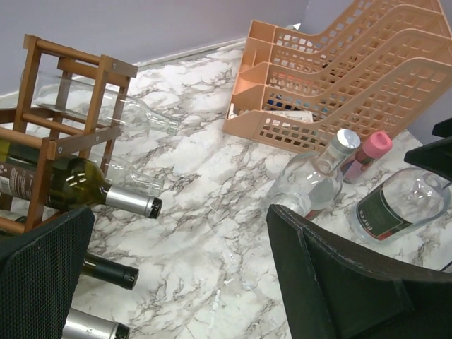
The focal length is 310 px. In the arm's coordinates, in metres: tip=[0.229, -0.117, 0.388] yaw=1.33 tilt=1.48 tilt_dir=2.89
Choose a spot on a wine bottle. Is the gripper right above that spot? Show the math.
Wine bottle: at (3, 160)
Going straight down, the gripper lands at: (157, 327)
Offset right in the picture ≈ -0.206 m
Offset up in the picture ≈ 0.160 m
Picture right, in the arm's axes = (cos(yaw), sin(yaw)) = (cos(1.33), sin(1.33)) = (0.238, 0.971)
Picture up, in the arm's axes = (-sin(yaw), cos(yaw)) = (-0.971, 0.238)
Move = offset right * picture right + offset up * picture up = -0.206 * (0.238, 0.971) + 0.160 * (-0.971, 0.238) = (-0.204, -0.162) m
Target = tip + move = (0.229, -0.117) + (-0.204, -0.162) = (0.025, -0.279) m
Length of the move = sqrt((-0.204)^2 + (-0.162)^2) = 0.260 m
Lined up (within 0.02 m)? 0.260 >= 0.02, so no
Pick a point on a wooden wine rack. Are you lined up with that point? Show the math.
Wooden wine rack: at (102, 68)
Going straight down, the gripper lands at: (157, 327)
Offset right in the picture ≈ -0.098 m
Offset up in the picture ≈ 0.284 m
Picture right, in the arm's axes = (cos(yaw), sin(yaw)) = (cos(1.33), sin(1.33)) = (0.238, 0.971)
Picture up, in the arm's axes = (-sin(yaw), cos(yaw)) = (-0.971, 0.238)
Move = offset right * picture right + offset up * picture up = -0.098 * (0.238, 0.971) + 0.284 * (-0.971, 0.238) = (-0.299, -0.028) m
Target = tip + move = (0.229, -0.117) + (-0.299, -0.028) = (-0.070, -0.145) m
Length of the move = sqrt((-0.299)^2 + (-0.028)^2) = 0.300 m
Lined up (within 0.02 m)? 0.300 >= 0.02, so no
